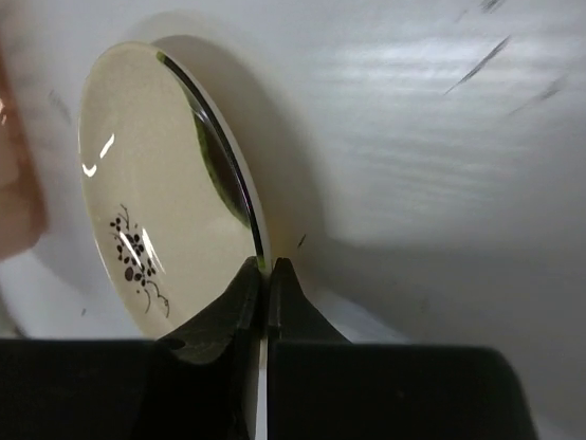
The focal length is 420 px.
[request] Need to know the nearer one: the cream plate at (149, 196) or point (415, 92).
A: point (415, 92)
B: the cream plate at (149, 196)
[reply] A
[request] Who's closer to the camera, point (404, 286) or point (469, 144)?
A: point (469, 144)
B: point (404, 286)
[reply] A
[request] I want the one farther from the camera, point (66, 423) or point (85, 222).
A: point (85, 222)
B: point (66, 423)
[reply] A
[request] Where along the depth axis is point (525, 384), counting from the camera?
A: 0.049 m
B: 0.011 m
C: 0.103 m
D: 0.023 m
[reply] C
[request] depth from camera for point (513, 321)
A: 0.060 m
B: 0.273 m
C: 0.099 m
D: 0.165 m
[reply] C
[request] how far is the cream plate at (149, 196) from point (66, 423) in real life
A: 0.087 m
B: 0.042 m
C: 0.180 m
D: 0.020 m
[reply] C
